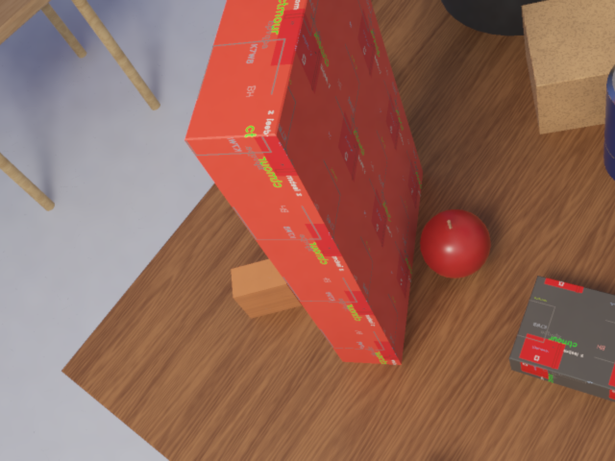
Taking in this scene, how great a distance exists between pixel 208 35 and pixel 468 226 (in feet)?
5.334

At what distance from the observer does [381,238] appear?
0.581 metres

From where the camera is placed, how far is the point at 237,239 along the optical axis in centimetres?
76.2

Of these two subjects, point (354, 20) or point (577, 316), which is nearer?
point (354, 20)

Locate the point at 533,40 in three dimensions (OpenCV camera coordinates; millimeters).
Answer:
(207, -173, 688)

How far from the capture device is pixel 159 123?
6.508 feet

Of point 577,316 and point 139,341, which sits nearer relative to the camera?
point 577,316

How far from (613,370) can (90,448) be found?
4.094 ft

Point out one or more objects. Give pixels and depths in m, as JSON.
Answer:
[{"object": "box", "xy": [577, 57], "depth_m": 0.664}]

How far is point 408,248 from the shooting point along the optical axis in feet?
2.207

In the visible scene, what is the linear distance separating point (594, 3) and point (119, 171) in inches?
57.28

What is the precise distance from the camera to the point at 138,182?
1.897 meters

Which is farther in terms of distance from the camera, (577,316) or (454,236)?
(454,236)

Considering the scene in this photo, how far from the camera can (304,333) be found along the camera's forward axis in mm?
686

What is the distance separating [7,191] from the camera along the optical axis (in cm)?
202.6

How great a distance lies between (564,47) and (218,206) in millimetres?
371

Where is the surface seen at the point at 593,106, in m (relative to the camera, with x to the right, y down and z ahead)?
(0.259, -0.113, 0.681)

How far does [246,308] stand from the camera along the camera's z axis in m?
0.694
